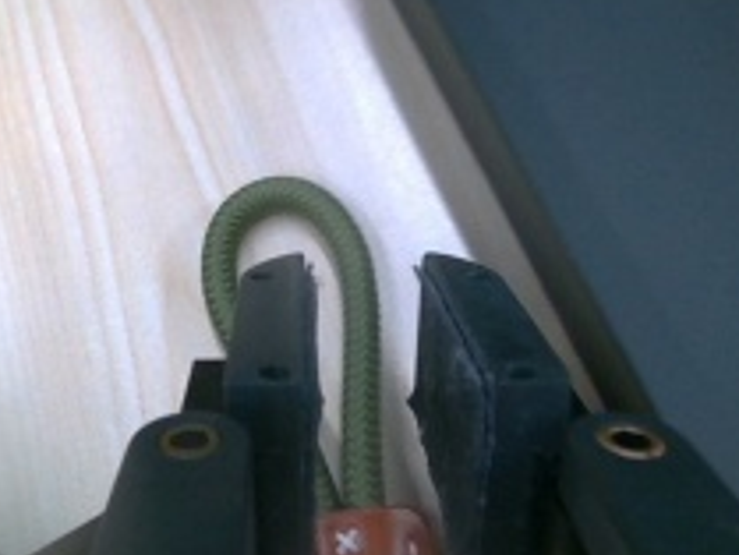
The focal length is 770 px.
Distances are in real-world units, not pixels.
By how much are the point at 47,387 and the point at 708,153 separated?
135 mm

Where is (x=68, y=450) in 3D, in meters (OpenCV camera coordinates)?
(-0.058, 0.033, 0.143)

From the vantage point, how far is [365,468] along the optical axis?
13.6 centimetres

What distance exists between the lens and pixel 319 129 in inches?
6.29

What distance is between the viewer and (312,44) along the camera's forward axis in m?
0.166

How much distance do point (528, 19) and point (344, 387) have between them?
8.5cm

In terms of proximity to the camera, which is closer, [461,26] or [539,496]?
[539,496]

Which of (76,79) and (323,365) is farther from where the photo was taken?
(76,79)

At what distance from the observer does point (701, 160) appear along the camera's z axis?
15.0 centimetres

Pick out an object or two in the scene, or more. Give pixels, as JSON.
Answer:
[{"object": "cord", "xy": [358, 312]}]

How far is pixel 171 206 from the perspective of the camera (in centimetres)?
15.7

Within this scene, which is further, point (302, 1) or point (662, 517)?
point (302, 1)

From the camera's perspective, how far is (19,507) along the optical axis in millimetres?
140

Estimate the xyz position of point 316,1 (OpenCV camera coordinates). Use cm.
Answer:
(-1.2, -6.1, 16.9)

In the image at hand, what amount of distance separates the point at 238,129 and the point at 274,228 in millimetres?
24

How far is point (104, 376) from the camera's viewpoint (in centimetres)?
14.7

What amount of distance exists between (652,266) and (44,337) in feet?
0.387

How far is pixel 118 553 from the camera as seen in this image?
0.056m
